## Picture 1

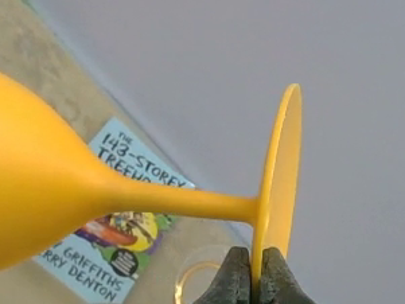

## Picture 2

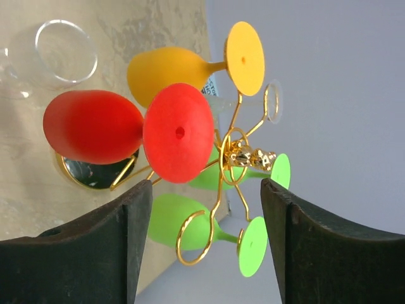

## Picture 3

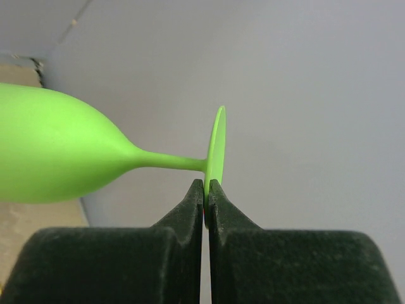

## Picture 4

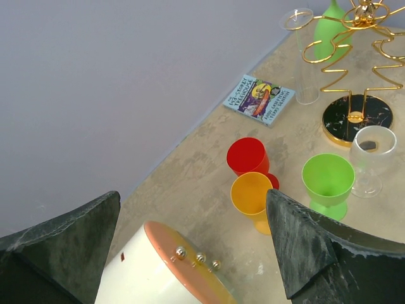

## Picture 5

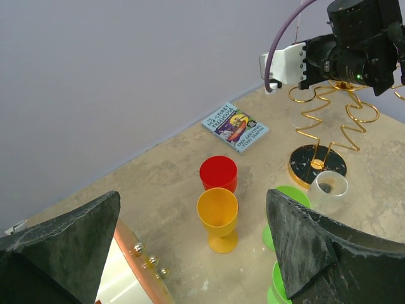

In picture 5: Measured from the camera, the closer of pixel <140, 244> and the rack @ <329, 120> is pixel <140, 244>.
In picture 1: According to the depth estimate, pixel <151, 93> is sixty-five centimetres from the camera.
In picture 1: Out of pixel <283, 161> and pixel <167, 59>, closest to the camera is pixel <283, 161>.
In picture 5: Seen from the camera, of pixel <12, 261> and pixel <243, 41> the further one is pixel <243, 41>.
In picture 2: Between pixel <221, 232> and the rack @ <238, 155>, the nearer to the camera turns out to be the rack @ <238, 155>.
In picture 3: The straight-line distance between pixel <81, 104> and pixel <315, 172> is twenty-six centimetres.
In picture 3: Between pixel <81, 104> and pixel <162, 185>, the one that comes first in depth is pixel <81, 104>.
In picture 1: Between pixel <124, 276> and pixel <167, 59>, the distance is twenty-four centimetres.
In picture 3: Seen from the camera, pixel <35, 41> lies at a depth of fifty-three centimetres.
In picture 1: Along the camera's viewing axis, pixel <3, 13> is sixty-one centimetres out.
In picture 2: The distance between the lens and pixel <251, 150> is twenty-eight centimetres.
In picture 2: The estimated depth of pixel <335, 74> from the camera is fifty-seven centimetres.
